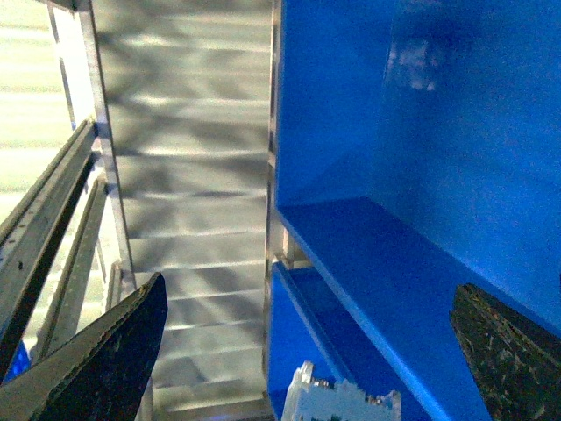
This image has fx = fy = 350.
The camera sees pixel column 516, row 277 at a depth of 34.5 centimeters.
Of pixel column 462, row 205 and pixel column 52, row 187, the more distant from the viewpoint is pixel column 52, row 187.
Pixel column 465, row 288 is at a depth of 9.6 centimeters.
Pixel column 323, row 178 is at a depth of 55.4 centimeters.
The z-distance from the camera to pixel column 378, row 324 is 30.3 centimeters.
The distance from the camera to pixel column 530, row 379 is 7.2 centimeters.
